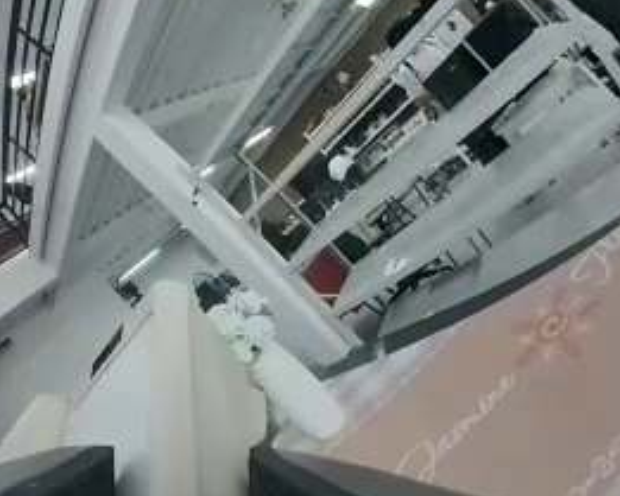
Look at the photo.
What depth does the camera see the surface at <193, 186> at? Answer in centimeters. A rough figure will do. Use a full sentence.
From the viewpoint of this photo, the surface at <193, 186> is 223 cm away.
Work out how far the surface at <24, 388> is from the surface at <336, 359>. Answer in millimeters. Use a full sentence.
The surface at <24, 388> and the surface at <336, 359> sit about 4137 mm from each other.
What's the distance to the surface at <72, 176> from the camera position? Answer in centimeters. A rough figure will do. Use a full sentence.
The distance from the camera to the surface at <72, 176> is 252 cm.
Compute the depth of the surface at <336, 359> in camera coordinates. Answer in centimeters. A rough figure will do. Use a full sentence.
The surface at <336, 359> lies at roughly 240 cm from the camera.
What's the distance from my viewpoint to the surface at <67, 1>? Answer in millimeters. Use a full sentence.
The distance between the lens and the surface at <67, 1> is 1560 mm.
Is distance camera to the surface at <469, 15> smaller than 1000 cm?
yes
